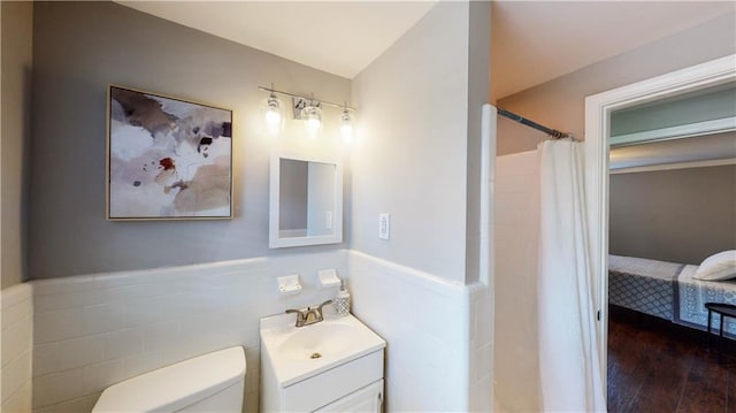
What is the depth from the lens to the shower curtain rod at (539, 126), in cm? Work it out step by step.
Edge pixels: (496, 109), (572, 138)
Real size across the view: about 43.1 cm
Size in the image = sqrt((572 - 496)^2 + (138 - 109)^2) = 81 px
Focal length: about 250 px
Depth = focal length * real size / size in the image = 250 * 43.1 / 81 = 133.0 cm
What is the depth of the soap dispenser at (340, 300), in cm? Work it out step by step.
Edge pixels: (342, 281), (342, 315)
Real size across the view: about 21.2 cm
Size in the image = 315 - 281 = 34 px
Depth = focal length * real size / size in the image = 250 * 21.2 / 34 = 155.9 cm
